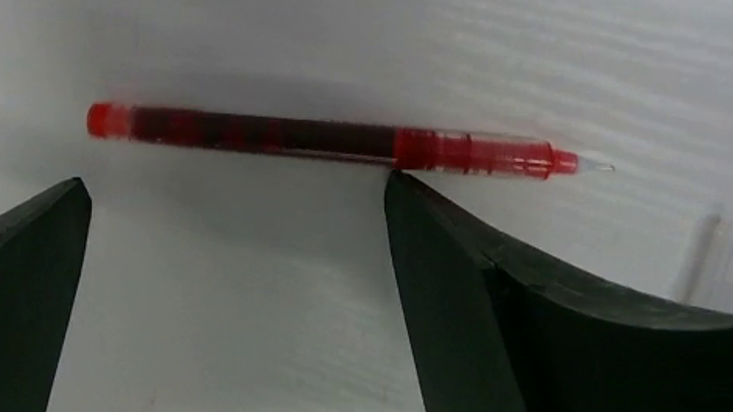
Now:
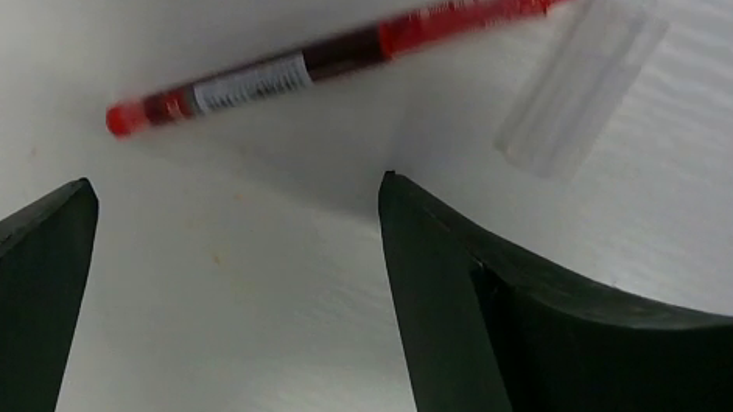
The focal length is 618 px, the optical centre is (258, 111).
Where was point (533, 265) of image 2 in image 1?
on the gripper
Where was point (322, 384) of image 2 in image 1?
out of view
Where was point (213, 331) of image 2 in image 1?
out of view
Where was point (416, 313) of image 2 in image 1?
on the gripper
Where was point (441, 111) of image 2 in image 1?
hidden
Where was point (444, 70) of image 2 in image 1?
hidden
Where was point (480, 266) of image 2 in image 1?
on the gripper
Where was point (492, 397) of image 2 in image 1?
on the gripper
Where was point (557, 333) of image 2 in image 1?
on the gripper
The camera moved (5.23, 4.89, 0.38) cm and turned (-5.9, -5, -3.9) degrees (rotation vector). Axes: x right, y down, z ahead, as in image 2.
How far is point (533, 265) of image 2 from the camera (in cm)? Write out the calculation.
Same point in image 1: it moves with the camera, so can't triangulate
Depth ≈ 8.9 cm
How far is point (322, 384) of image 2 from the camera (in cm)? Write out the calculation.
Same point in image 1: out of view, so can't triangulate
Depth ≈ 18.4 cm
